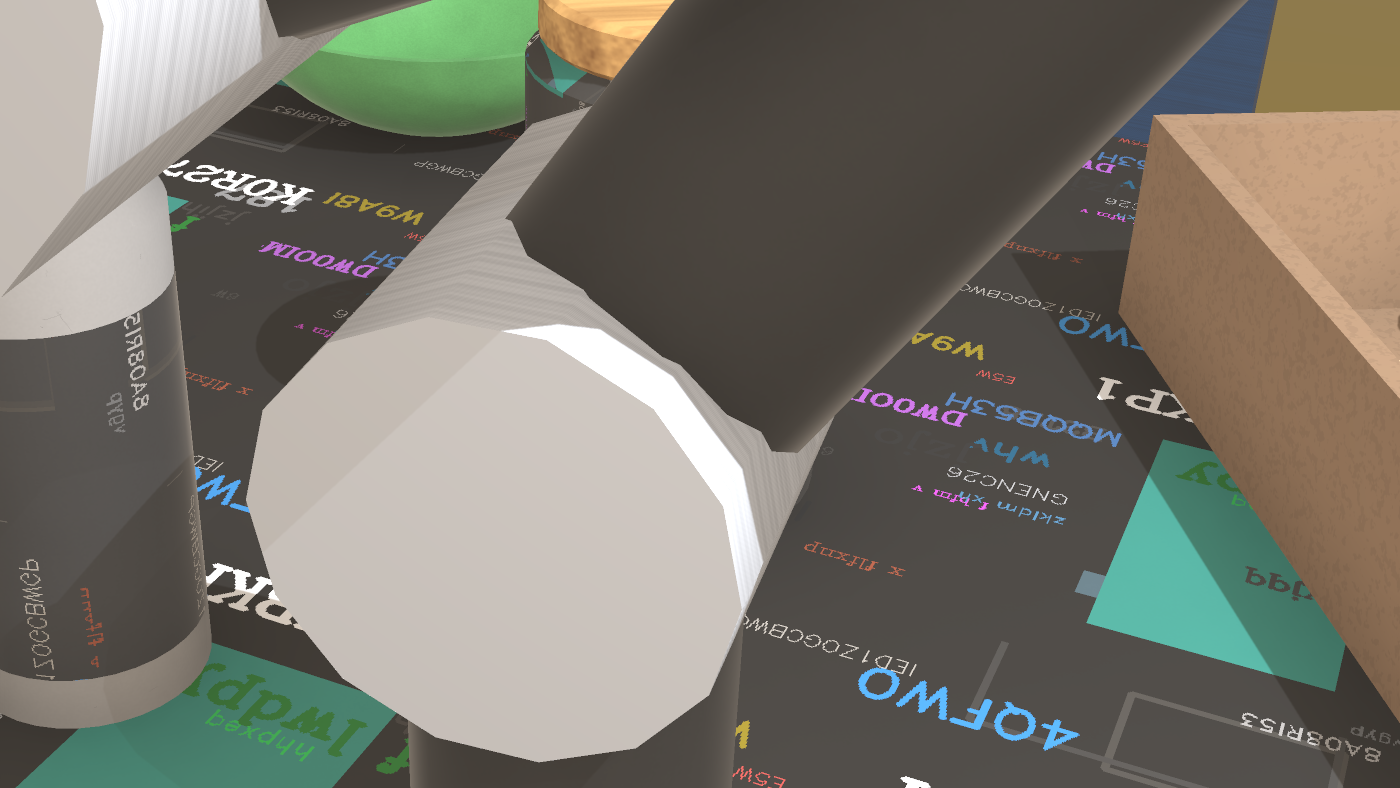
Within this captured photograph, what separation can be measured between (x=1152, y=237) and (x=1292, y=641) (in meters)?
0.17

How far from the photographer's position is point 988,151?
10.43 inches

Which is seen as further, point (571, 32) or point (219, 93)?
point (571, 32)

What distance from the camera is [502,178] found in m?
0.34

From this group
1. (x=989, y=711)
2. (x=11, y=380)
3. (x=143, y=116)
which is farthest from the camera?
(x=989, y=711)

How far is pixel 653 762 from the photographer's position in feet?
1.12

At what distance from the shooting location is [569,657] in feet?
1.00

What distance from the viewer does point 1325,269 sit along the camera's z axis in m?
0.69

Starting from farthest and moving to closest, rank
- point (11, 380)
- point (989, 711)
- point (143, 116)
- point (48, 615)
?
1. point (989, 711)
2. point (48, 615)
3. point (11, 380)
4. point (143, 116)

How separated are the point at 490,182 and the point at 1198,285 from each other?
352 mm

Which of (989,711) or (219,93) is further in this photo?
(989,711)

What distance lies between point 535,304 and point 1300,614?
1.098 feet

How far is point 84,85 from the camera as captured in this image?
185 millimetres

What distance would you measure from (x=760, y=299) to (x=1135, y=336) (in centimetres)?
42.7

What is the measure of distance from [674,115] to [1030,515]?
1.096 ft

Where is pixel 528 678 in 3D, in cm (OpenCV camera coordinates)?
(-2.7, 4.4, 31.1)

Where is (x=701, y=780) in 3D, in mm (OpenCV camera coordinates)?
(0, 68, 353)

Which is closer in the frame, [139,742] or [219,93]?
[219,93]

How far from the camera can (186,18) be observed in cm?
19.8

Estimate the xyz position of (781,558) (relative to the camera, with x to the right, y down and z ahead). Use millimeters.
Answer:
(23, 47, 564)

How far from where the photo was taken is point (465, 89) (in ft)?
2.46

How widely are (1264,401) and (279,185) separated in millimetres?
377

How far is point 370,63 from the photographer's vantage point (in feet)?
2.42
